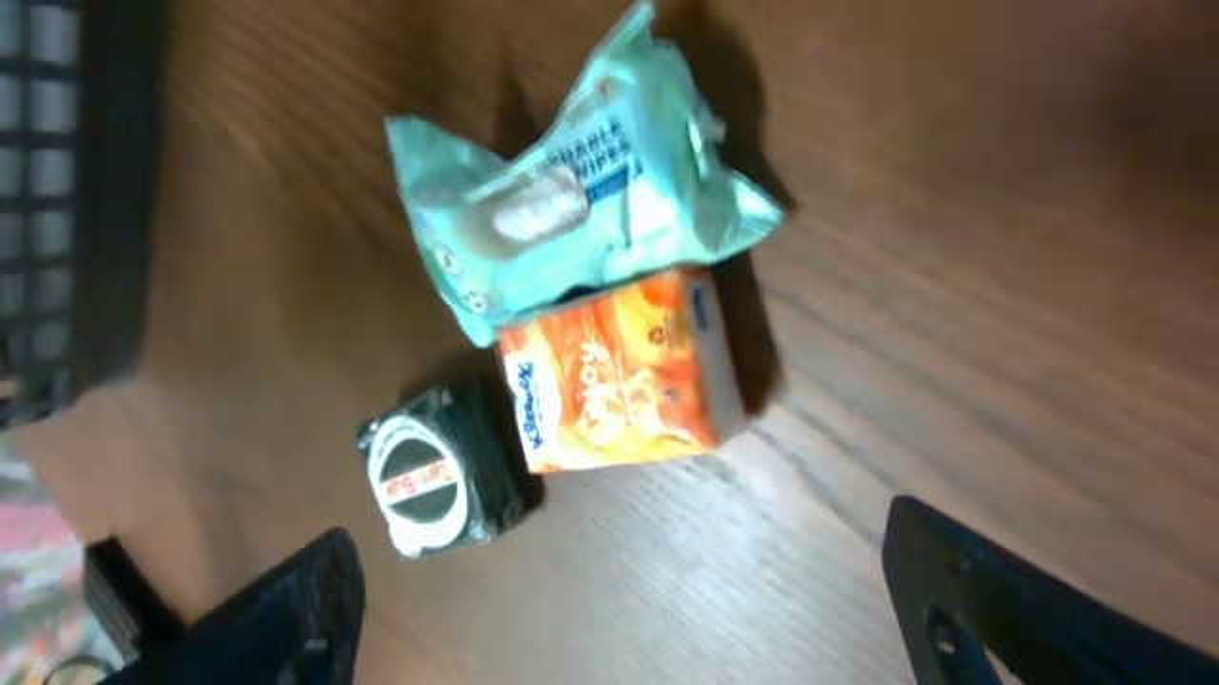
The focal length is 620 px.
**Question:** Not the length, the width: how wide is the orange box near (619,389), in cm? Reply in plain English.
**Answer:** From the image, the width of the orange box near (619,389) is estimated at 5.3 centimeters.

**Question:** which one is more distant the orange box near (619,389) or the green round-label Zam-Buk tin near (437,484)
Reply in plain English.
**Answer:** Looking at the orange box near (619,389) and the green round-label Zam-Buk tin near (437,484), the one further back is the green round-label Zam-Buk tin.

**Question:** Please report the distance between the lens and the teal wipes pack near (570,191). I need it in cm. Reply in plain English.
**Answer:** The distance from the camera to the teal wipes pack near (570,191) is 18.1 centimeters.

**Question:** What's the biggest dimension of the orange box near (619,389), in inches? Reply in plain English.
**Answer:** The maximum extent of the orange box near (619,389) is roughly 2.9 inches.

